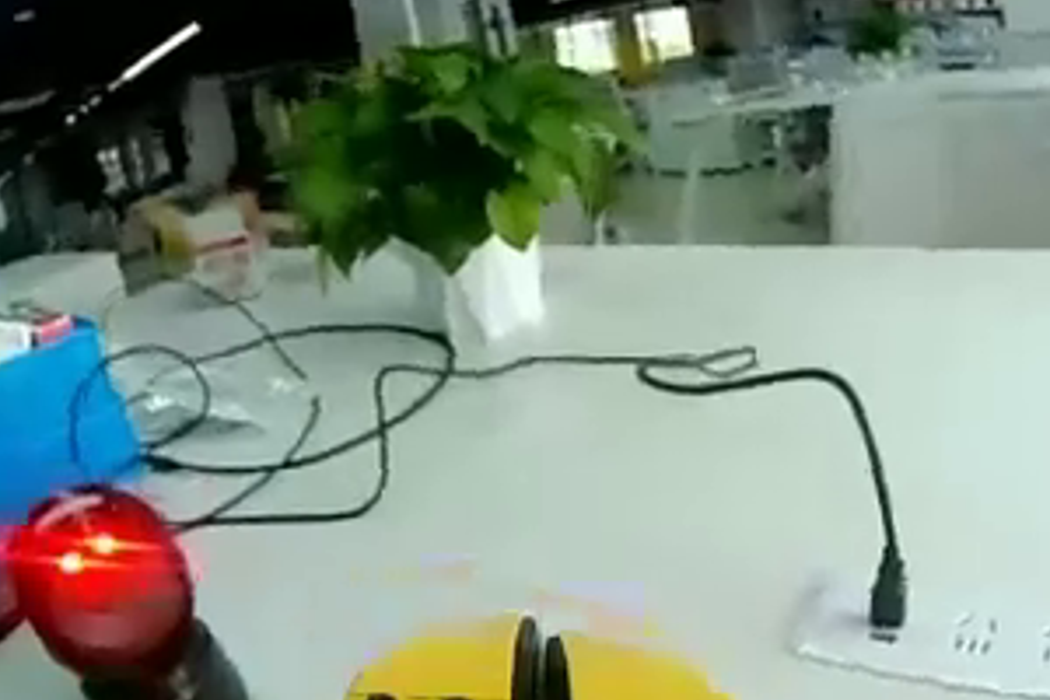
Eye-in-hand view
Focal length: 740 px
Sliding the scanner straight sideways out of the frame, which way is the longer trip, left or right? Right.
Which would you need a bigger bag to carry, the scanner or the plant? The plant.
Suppose the scanner and the plant were shifted, keeping their distances from the camera, so it looked straight through both. Which would be at the back, the plant or the scanner? The plant.
If you faced the camera, which of your ears, right or left, would be farther from the scanner? Left.
Which should you avoid if you want the smaller object, the plant or the scanner? The plant.
